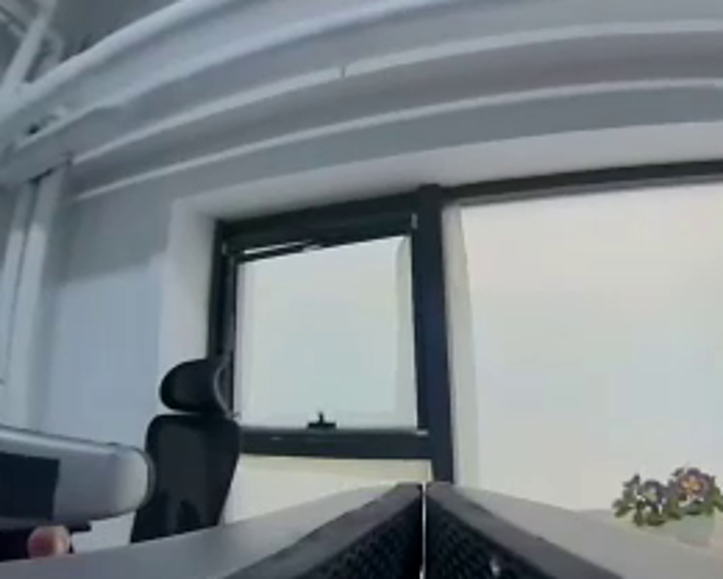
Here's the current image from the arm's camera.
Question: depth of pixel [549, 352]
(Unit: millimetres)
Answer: Maybe 1290 mm.

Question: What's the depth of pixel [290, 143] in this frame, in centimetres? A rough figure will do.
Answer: It's about 141 cm away.

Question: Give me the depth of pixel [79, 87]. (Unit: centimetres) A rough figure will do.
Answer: The camera is 115 cm from pixel [79, 87].

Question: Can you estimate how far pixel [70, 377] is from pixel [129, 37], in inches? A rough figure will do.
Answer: I'd say 52 in.

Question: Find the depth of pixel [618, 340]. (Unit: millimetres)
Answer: Close to 1211 mm.

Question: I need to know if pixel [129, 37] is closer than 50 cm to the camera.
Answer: No

